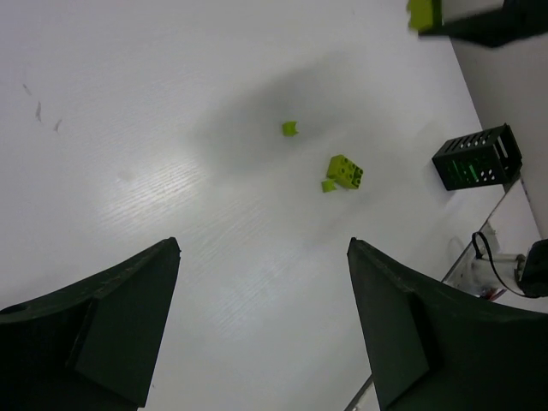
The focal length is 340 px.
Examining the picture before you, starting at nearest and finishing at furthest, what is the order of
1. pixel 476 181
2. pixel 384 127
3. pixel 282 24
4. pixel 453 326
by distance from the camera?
pixel 453 326 < pixel 282 24 < pixel 384 127 < pixel 476 181

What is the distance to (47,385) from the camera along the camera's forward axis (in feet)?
0.219

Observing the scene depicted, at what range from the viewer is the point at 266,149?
16.55 inches

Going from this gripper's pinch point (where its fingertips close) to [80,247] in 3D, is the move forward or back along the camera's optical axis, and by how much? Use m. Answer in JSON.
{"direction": "forward", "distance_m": 0.151}

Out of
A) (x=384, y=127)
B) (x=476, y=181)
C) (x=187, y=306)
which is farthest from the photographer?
(x=476, y=181)

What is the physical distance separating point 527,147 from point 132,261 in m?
0.906

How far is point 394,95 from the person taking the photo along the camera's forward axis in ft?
1.887

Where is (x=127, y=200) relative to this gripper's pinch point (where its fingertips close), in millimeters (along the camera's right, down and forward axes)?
(-140, -23, 177)

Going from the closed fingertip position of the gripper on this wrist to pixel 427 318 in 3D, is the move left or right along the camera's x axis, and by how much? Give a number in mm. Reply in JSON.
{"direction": "right", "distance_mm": 39}

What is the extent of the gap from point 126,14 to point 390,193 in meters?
0.433

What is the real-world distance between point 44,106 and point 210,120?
0.157m

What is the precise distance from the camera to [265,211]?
411mm

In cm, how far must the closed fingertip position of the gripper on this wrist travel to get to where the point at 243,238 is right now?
24.5

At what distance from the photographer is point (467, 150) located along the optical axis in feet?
1.864

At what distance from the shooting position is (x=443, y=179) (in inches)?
24.73

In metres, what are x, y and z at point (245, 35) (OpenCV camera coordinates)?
(-0.040, -0.214, 0.419)

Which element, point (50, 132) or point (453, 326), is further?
point (50, 132)

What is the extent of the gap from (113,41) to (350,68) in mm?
339

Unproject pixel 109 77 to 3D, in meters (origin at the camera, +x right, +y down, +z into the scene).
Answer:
(-0.165, -0.126, 0.327)

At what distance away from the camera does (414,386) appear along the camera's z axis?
0.080 m

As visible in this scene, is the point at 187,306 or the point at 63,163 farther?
the point at 187,306

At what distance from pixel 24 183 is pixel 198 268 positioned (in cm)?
17.3

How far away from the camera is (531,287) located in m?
0.544

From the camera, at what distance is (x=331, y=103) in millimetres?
490

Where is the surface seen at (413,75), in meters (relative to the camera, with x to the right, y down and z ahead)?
(0.250, -0.239, 0.612)

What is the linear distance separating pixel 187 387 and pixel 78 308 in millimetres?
312

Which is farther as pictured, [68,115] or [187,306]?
[187,306]
